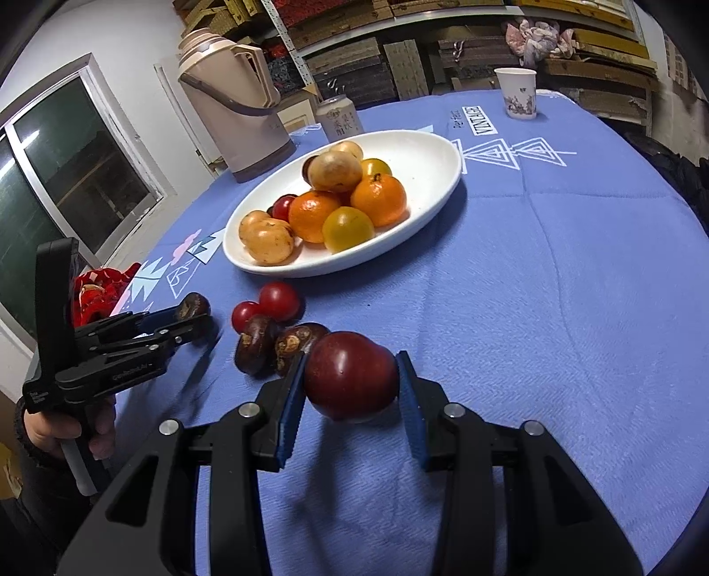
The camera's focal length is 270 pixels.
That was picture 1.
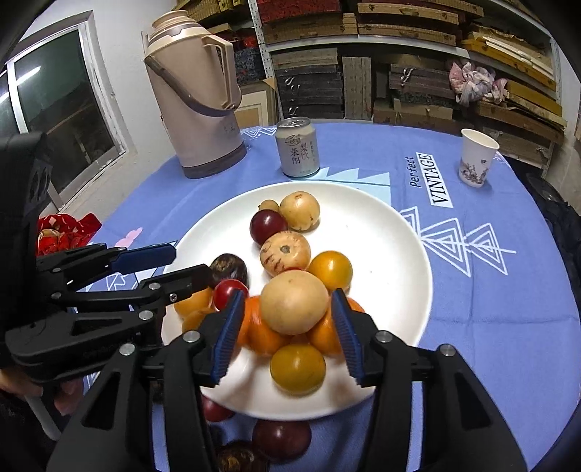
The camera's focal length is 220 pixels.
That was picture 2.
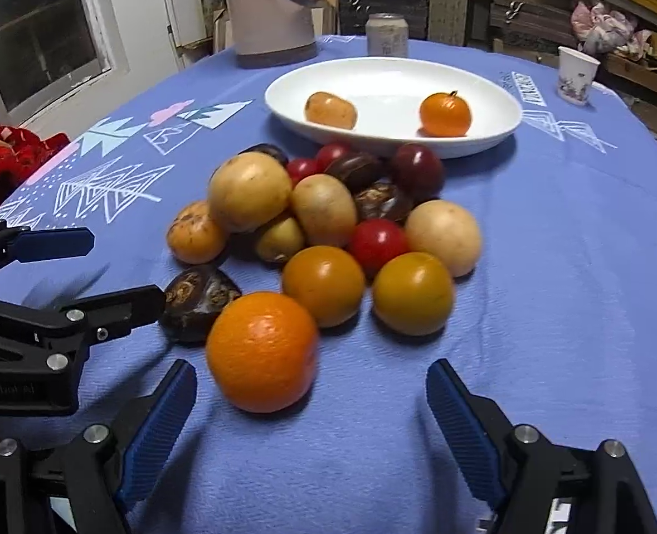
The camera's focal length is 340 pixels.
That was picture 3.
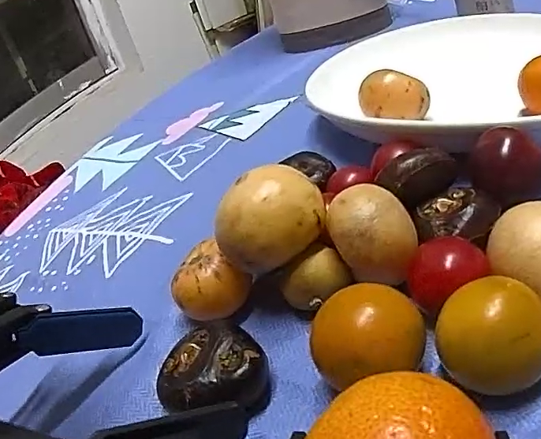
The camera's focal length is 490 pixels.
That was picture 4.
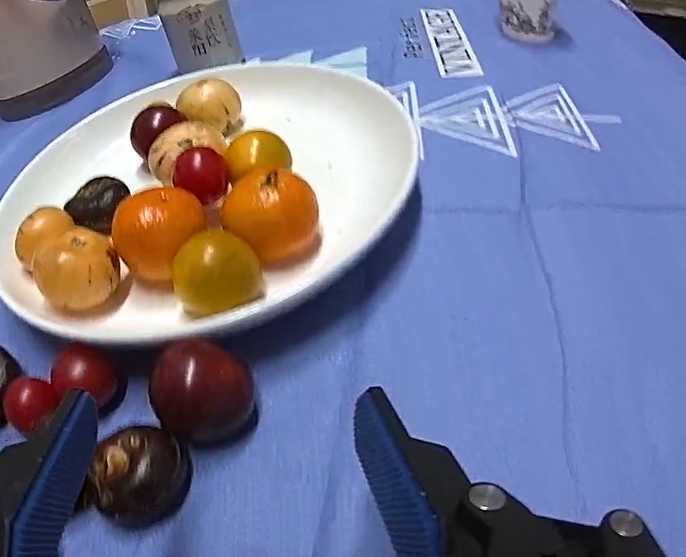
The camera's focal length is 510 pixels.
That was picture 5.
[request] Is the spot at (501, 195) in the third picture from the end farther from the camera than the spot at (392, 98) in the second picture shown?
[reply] nope
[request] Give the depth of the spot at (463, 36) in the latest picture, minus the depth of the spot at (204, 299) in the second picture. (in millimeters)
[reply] 257 millimeters
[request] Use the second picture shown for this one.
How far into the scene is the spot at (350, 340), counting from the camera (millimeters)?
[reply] approx. 79 millimeters
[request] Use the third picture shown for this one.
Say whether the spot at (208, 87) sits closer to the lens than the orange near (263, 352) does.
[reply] nope
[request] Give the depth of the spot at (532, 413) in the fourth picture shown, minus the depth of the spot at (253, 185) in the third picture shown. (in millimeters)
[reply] -42 millimeters
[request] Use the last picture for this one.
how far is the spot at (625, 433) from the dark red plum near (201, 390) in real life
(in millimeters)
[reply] approx. 165 millimeters
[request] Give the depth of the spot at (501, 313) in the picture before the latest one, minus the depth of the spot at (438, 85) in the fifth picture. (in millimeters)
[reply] -248 millimeters
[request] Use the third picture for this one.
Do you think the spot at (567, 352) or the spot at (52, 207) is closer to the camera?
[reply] the spot at (567, 352)
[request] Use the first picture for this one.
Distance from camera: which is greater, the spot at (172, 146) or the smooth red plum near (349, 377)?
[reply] the spot at (172, 146)
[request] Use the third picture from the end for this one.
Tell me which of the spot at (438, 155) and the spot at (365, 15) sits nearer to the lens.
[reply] the spot at (438, 155)
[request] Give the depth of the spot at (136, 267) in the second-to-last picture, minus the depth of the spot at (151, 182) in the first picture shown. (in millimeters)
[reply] -842 millimeters
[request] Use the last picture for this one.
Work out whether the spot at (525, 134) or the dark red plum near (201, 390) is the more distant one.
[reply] the spot at (525, 134)
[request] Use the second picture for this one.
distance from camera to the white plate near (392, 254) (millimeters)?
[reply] approx. 203 millimeters
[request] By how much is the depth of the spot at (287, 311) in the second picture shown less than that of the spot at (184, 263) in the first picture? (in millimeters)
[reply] 245 millimeters
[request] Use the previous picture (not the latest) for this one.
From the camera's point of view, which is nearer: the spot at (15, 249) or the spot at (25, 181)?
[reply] the spot at (15, 249)
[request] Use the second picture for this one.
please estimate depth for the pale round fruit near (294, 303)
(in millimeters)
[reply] approx. 124 millimeters
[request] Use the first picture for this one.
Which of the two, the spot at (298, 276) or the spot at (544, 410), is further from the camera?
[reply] the spot at (298, 276)
